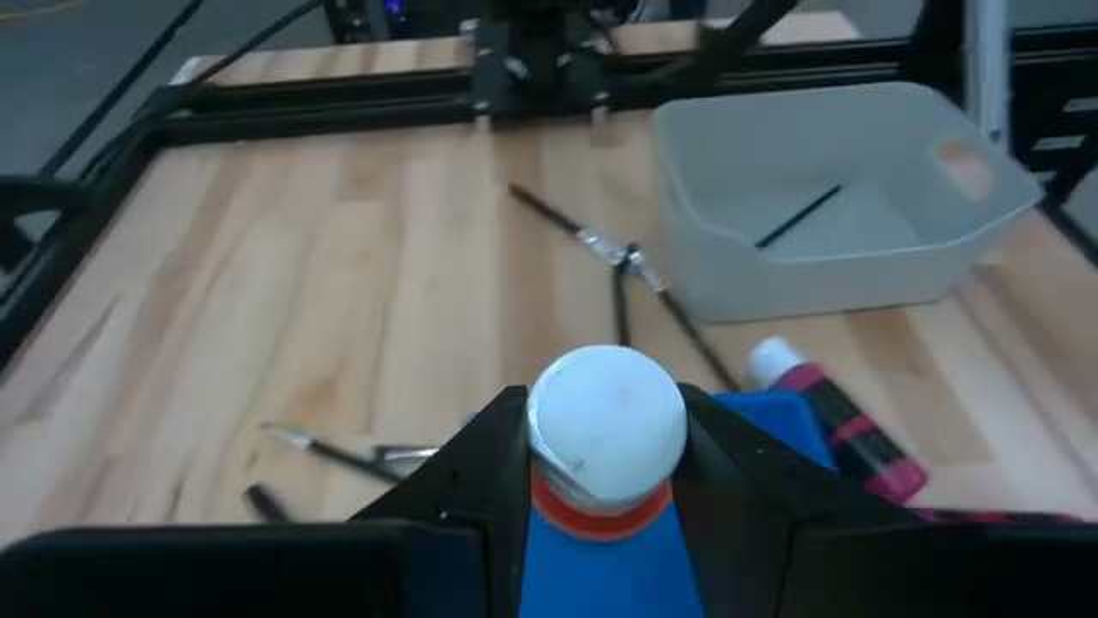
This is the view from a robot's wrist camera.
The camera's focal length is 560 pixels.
> If I drew a straight line from the white cap at x=604, y=404 to the paint bottle at x=875, y=462, how long would it be? Round it.
23 cm.
> So how far away from us is the white cap at x=604, y=404 in this picture? Round it.
9 cm.
> the depth at the paint bottle at x=875, y=462? Round it.
26 cm.
